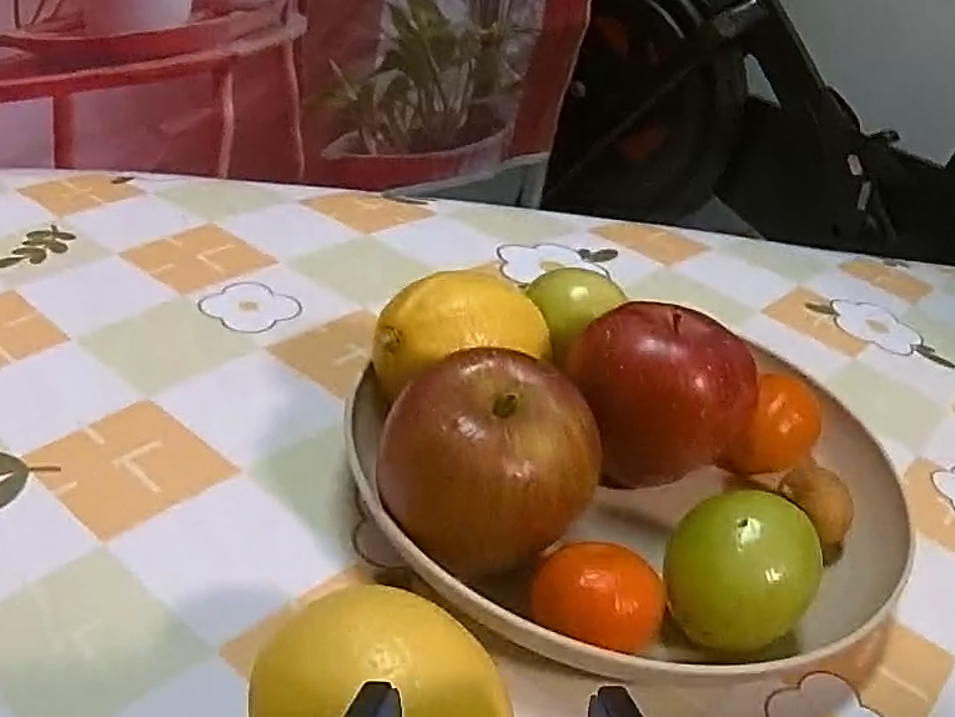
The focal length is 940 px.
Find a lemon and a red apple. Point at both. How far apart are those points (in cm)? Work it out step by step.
Lemon: at (467, 309), depth ≈ 29.6 cm
Red apple: at (668, 382), depth ≈ 28.7 cm
Difference across the image ≈ 6.7 cm
Depth difference = 29.6 - 28.7 = 0.9 cm
Distance = sqrt(difference across the image^2 + depth difference^2) = sqrt(6.7^2 + 0.9^2) = 6.8 cm
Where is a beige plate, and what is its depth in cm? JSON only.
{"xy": [849, 620], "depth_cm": 27.4}
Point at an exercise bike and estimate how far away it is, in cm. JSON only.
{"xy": [662, 134], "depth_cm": 135.8}
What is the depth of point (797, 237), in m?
1.326
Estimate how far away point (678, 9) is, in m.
1.229
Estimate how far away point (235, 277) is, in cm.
40.4
